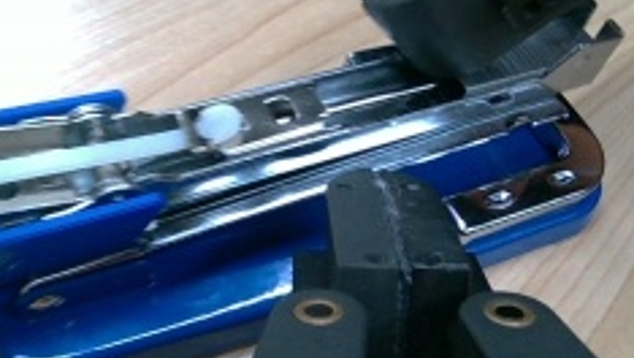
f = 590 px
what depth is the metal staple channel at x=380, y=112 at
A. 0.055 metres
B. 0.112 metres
B

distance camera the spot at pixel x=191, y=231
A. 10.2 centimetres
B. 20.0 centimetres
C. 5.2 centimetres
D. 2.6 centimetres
A

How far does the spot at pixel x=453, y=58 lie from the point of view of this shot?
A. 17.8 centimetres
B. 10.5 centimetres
B

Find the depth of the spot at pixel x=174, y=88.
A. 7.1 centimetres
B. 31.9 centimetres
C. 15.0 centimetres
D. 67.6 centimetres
C

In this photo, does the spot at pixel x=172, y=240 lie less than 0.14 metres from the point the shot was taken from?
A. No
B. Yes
B

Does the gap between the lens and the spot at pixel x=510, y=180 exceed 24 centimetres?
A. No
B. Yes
A

